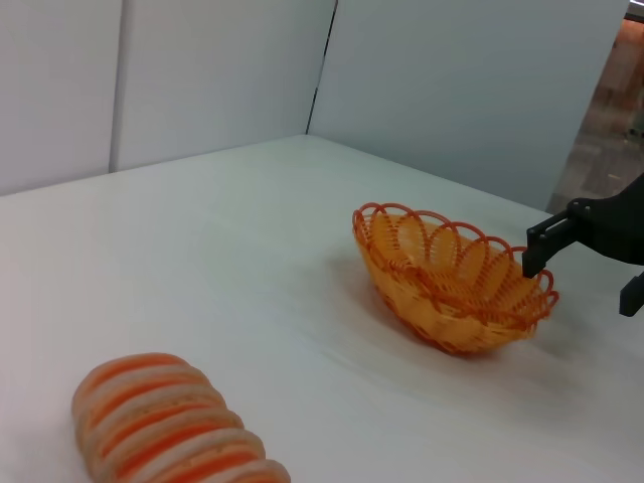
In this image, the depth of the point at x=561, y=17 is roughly 76.7cm.
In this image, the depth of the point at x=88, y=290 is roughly 37.7cm.
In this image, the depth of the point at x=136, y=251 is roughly 43.9cm.
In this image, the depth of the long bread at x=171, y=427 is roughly 23.3cm.
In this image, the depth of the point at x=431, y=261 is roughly 50.9cm.
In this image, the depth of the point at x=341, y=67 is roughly 88.0cm.
